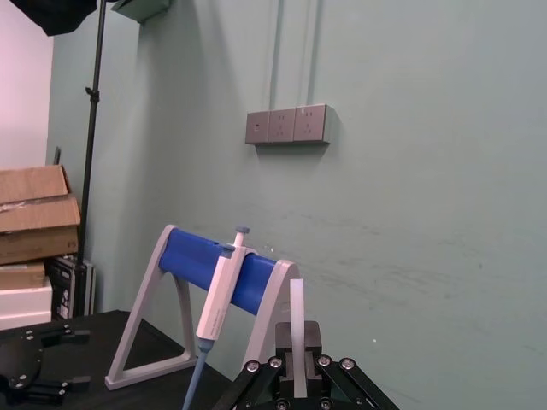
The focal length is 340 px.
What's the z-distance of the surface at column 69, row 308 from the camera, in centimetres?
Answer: approx. 155.1 cm
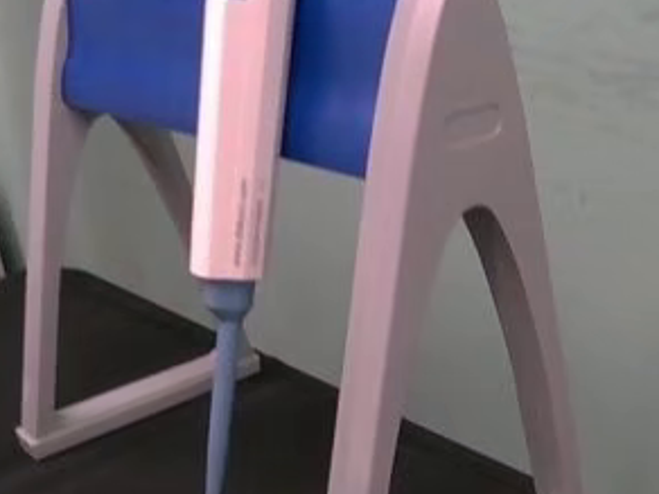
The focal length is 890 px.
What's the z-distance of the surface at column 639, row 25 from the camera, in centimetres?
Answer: approx. 65.0 cm
